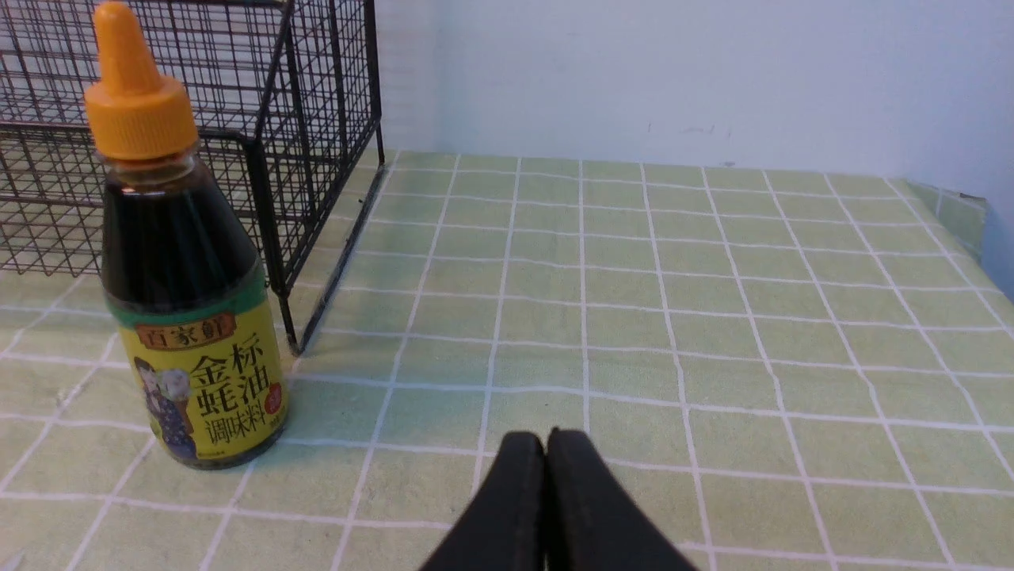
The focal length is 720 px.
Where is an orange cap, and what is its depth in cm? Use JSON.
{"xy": [139, 112], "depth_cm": 22.9}
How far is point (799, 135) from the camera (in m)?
0.589
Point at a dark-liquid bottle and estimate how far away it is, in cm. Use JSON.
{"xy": [181, 260], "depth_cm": 25.7}
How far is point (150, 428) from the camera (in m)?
0.330
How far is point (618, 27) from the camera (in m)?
0.539
